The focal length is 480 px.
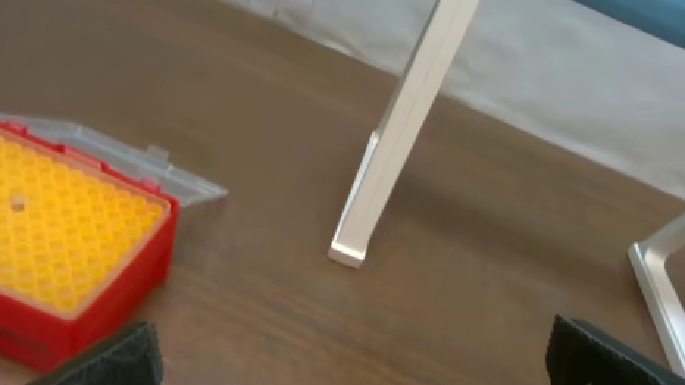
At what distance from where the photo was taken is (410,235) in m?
0.400

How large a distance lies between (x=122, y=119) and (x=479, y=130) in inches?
15.67

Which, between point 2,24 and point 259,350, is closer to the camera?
point 259,350

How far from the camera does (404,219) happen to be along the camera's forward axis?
16.24 inches

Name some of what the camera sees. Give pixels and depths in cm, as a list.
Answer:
- box [22,241]: 22.4 cm

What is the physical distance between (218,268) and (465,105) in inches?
16.87

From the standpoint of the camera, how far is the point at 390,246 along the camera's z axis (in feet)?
1.251

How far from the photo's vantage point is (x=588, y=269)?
0.442 metres

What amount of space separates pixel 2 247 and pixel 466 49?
20.62 inches

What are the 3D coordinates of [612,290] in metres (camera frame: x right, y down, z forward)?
(0.245, 0.089, 0.431)

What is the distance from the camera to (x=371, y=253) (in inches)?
14.54

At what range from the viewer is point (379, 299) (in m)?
0.339

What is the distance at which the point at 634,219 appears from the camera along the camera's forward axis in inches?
21.42

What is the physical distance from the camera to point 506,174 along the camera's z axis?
20.70 inches

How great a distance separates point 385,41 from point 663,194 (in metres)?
0.418

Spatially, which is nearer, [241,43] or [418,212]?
[418,212]

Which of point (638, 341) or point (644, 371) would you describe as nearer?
point (644, 371)

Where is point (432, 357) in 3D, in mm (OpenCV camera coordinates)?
(59, 108, 316)
